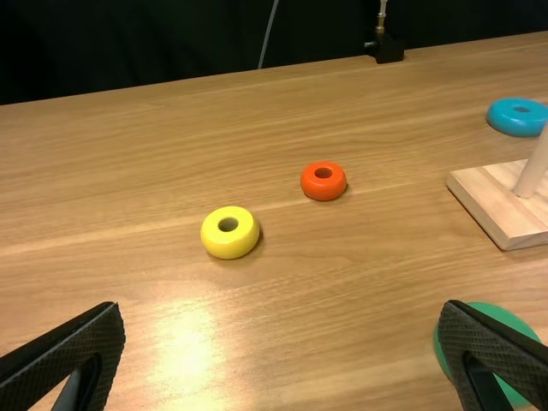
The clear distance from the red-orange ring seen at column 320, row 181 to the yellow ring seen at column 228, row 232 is 5.9cm.
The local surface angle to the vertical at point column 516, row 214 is 86°.
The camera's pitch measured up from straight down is 48°.
